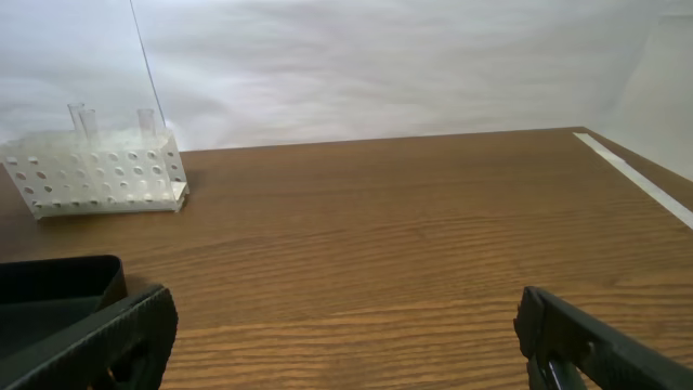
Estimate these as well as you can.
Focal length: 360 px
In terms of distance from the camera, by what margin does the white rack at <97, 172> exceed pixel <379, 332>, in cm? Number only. 12.0
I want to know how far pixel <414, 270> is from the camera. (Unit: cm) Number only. 36.3
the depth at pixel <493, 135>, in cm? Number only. 66.0
